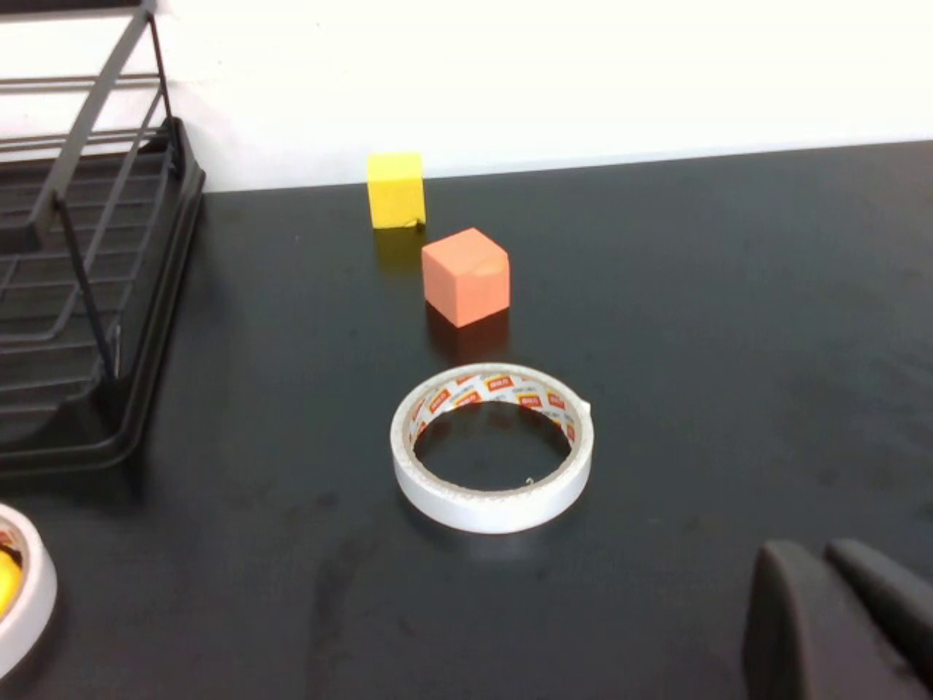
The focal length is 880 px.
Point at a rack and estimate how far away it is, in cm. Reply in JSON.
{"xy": [69, 225], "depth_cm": 37.9}
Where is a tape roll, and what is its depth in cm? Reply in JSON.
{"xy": [464, 509], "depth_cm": 37.2}
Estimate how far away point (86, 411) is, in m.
0.41
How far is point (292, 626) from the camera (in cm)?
34.9
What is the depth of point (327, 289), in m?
0.52
